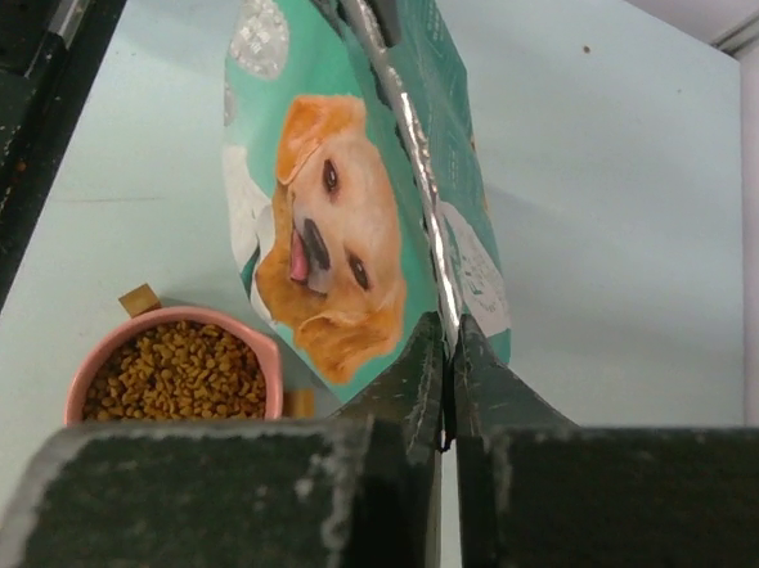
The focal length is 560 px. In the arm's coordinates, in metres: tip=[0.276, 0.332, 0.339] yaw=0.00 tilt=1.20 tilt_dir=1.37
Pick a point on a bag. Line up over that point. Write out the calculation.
Bag: at (365, 246)
Where the gripper would land: (376, 347)
Error right in the picture ~ -0.009 m
Error up in the picture ~ 0.034 m
Picture right, in the arm's axes = (cos(yaw), sin(yaw)) = (cos(0.00), sin(0.00)) = (1.000, 0.000)
Picture up, in the arm's axes = (-sin(yaw), cos(yaw)) = (0.000, 1.000)
Move = error right * picture right + error up * picture up = -0.009 * (1.000, 0.000) + 0.034 * (0.000, 1.000) = (-0.009, 0.034) m
Goal = tip + move = (0.276, 0.332) + (-0.009, 0.034) = (0.267, 0.366) m
Length of the move = sqrt((-0.009)**2 + 0.034**2) = 0.035 m
Lined up already (within 0.02 m)? 0.035 >= 0.02, so no
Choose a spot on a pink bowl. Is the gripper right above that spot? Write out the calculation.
Pink bowl: at (260, 343)
Where the gripper would land: (376, 347)
Error right in the picture ~ -0.014 m
Error up in the picture ~ 0.023 m
Picture right, in the arm's axes = (cos(yaw), sin(yaw)) = (cos(0.00), sin(0.00)) = (1.000, 0.000)
Picture up, in the arm's axes = (-sin(yaw), cos(yaw)) = (0.000, 1.000)
Move = error right * picture right + error up * picture up = -0.014 * (1.000, 0.000) + 0.023 * (0.000, 1.000) = (-0.014, 0.023) m
Goal = tip + move = (0.276, 0.332) + (-0.014, 0.023) = (0.262, 0.355) m
Length of the move = sqrt((-0.014)**2 + 0.023**2) = 0.027 m
Lined up (within 0.02 m)? 0.027 >= 0.02, so no
